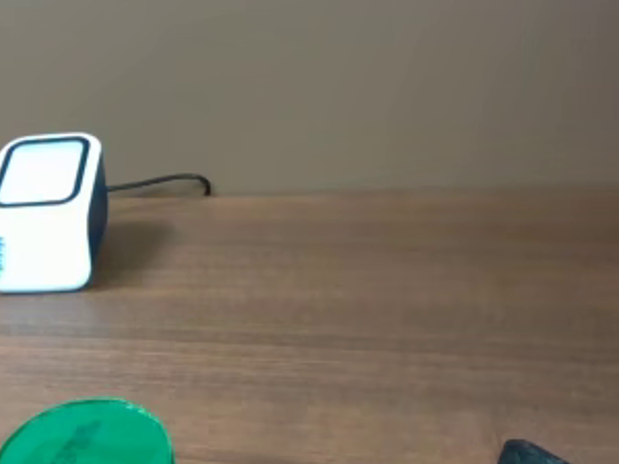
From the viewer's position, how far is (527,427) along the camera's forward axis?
0.37 metres

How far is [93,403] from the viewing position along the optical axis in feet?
0.82

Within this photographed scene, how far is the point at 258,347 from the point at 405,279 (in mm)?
129

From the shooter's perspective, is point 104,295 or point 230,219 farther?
point 230,219

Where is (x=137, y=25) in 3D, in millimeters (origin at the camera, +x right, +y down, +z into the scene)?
(-149, -179, 562)

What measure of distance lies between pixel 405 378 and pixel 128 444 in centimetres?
20.5

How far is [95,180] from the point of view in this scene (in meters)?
0.50

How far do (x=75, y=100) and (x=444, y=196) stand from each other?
0.34m

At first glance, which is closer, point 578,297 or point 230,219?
point 578,297

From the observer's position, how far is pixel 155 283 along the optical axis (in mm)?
497

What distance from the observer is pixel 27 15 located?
0.56 m

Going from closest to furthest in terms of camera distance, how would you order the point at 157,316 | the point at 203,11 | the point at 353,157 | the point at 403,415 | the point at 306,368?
the point at 403,415, the point at 306,368, the point at 157,316, the point at 203,11, the point at 353,157

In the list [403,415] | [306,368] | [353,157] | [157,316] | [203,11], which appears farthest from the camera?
[353,157]

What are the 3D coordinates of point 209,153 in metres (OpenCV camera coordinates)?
(-0.094, -0.073, 0.620)

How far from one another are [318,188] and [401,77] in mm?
123

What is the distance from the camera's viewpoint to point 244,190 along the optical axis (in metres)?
0.64

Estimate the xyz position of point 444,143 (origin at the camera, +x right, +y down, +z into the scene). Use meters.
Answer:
(0.113, -0.077, 0.614)

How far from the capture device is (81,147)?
0.53 m

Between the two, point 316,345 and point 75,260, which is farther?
point 75,260

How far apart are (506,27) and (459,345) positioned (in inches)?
10.82

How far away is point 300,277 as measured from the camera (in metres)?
0.50

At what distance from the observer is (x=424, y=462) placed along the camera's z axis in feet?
1.13

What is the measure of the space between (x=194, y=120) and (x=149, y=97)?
4.6 centimetres
